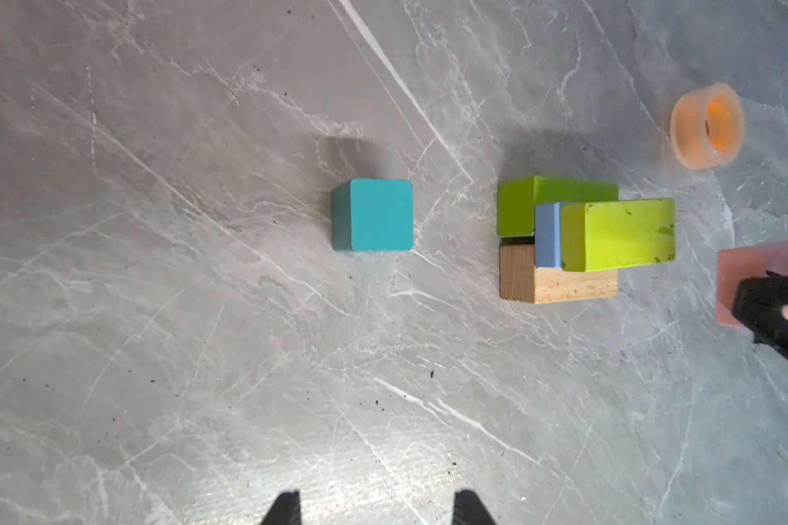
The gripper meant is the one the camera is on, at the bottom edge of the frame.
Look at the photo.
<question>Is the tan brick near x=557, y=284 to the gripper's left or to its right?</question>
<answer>right</answer>
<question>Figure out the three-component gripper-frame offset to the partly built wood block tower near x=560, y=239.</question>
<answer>right by 91 mm / up by 11 mm / forward by 127 mm</answer>
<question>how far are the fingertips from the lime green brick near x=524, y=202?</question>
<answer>175 mm</answer>
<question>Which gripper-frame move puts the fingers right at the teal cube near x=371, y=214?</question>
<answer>left by 0 mm / up by 27 mm / forward by 115 mm</answer>
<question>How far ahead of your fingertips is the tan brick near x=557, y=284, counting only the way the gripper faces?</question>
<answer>136 mm</answer>
